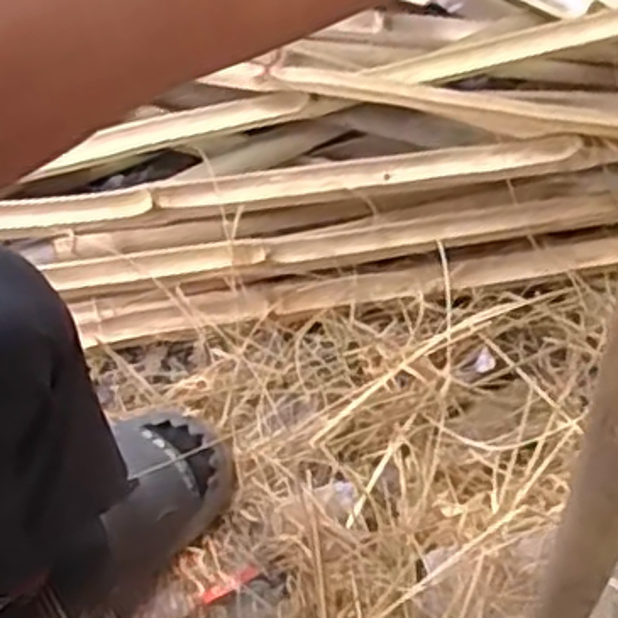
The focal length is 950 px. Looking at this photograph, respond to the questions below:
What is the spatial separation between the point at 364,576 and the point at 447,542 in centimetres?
8.0

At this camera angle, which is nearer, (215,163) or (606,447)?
(606,447)

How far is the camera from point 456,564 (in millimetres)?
787

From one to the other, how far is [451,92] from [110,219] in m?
0.366

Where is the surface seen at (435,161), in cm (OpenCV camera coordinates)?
(12.6, -14.4, 96.4)

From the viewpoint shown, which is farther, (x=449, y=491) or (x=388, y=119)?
(x=388, y=119)

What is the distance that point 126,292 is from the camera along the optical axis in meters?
0.941

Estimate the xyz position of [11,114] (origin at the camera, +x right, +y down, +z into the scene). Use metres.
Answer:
(-0.085, -0.055, 0.275)

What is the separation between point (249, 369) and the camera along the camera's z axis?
91.7 centimetres

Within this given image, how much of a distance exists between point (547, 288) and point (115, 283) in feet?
1.424

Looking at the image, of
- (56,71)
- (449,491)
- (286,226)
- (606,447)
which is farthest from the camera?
(286,226)

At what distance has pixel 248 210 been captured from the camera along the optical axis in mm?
954

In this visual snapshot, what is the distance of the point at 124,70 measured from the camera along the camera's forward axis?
0.881 feet

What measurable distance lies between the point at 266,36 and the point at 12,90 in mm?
72

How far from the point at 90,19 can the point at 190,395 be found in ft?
2.236

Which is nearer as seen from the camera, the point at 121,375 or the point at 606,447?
the point at 606,447

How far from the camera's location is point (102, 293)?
938mm

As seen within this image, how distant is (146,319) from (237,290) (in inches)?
3.75

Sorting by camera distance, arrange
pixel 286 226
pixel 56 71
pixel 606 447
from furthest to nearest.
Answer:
1. pixel 286 226
2. pixel 606 447
3. pixel 56 71

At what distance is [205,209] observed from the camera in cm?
95.1

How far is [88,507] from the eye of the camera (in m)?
0.711

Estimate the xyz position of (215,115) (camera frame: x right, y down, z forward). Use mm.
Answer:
(-94, -192, 972)

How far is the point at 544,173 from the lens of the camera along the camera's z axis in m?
0.965
